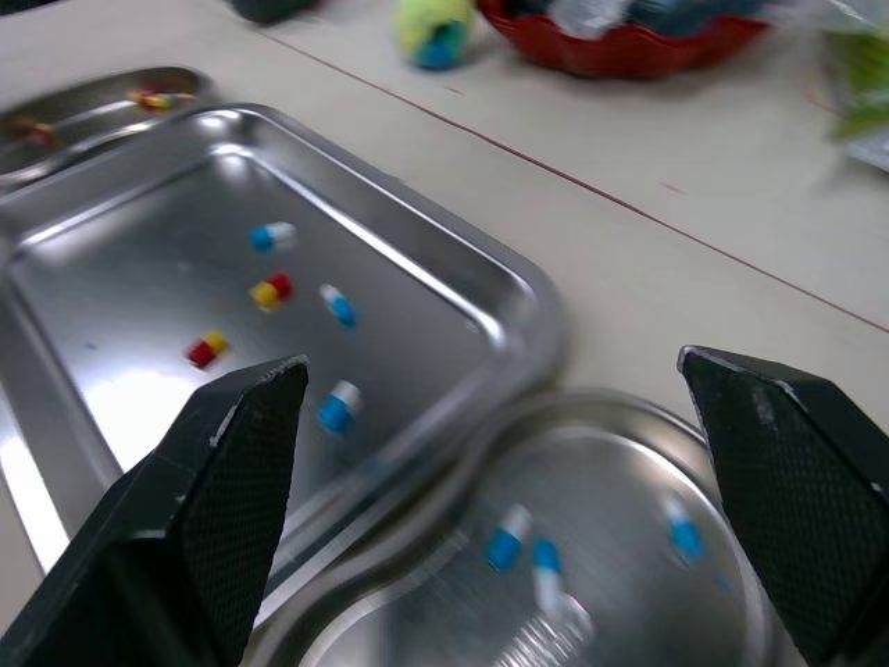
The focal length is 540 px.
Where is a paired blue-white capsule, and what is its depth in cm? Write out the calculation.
Location: (341, 406)
Edge pixels: (326, 429), (355, 386)
Size in pixels = sqrt((355 - 326)^2 + (429 - 386)^2) = 52 px
True size: about 2.2 cm
Depth = focal length * true size / size in pixels = 540 * 2.2 / 52 = 22.8 cm
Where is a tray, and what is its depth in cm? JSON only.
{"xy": [131, 256], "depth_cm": 30.2}
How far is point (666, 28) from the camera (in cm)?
34.1
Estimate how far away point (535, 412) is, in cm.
19.9
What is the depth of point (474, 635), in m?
0.164
